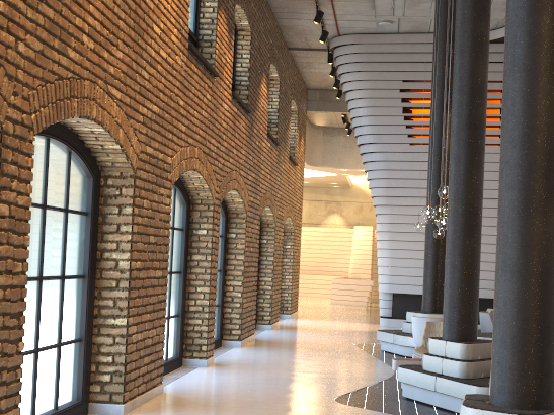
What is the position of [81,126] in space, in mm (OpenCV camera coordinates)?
(-1576, -656, 7411)

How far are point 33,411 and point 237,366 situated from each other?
5.26m

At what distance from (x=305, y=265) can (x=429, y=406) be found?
27.5m

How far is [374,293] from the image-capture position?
36641mm

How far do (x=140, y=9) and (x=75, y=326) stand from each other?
292 cm

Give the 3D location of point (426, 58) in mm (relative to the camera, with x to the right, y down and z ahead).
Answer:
(3008, -2991, 17847)

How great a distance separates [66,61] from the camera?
6.54 meters

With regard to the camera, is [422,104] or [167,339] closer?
[167,339]

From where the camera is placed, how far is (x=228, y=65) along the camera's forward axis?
41.9 ft

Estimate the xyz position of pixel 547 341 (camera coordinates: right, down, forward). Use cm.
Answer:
(153, 76, 493)

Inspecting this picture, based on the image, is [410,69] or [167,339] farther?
[410,69]

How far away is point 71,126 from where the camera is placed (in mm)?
7436

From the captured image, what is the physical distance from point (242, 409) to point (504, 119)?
4700mm

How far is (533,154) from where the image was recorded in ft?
16.3

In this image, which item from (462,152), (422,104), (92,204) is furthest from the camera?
(422,104)

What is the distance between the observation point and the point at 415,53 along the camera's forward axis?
1791 centimetres

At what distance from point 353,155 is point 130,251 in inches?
904

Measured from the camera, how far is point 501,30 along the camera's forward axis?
55.9ft

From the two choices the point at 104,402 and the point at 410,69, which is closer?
the point at 104,402

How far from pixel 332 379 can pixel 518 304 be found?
653 cm

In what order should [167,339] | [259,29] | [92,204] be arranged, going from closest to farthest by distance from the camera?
[92,204], [167,339], [259,29]

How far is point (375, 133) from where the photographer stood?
1822 cm

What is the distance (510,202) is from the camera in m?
5.02
